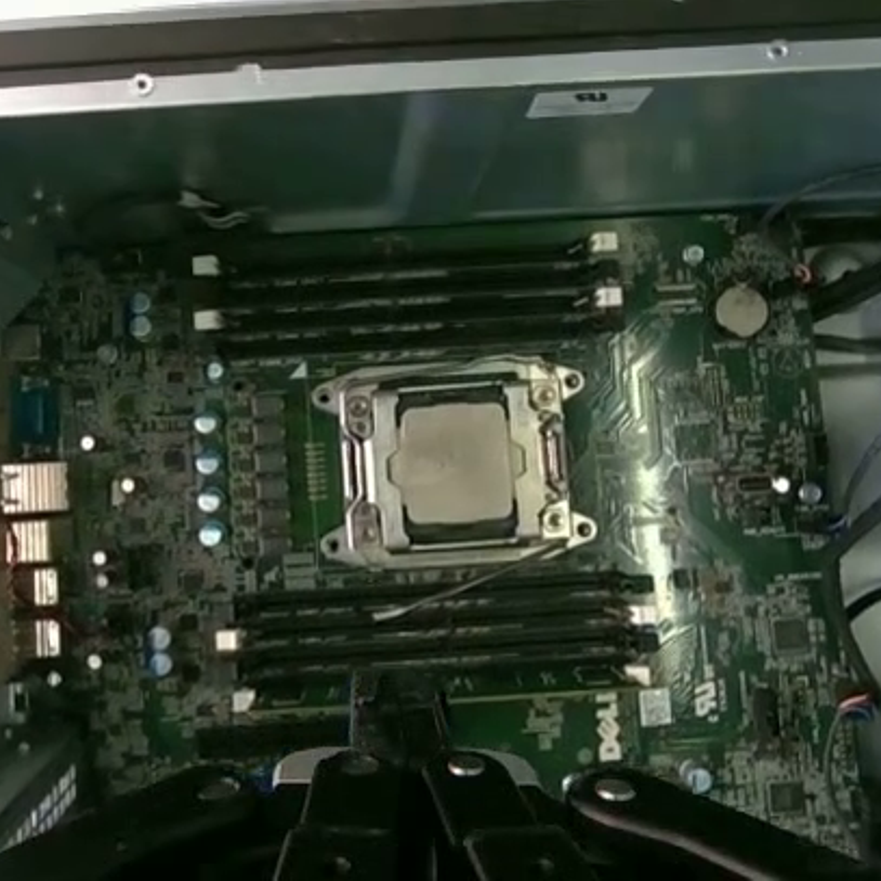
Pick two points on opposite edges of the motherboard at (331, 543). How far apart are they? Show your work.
Physical size ≈ 29.3 cm
Endpoints: (13, 554), (822, 528)
Apparent size = sqrt((822 - 13)^2 + (554 - 528)^2) = 809 px
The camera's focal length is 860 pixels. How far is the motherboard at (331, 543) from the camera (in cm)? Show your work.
Distance = focal length * physical size / apparent size = 860 * 29.3 / 809 = 31.1 cm
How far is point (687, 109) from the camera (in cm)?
22.9
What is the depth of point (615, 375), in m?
0.327
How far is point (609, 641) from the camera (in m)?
0.310
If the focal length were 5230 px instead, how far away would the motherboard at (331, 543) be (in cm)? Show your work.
Distance = focal length * physical size / apparent size = 5230 * 29.3 / 809 = 189.4 cm
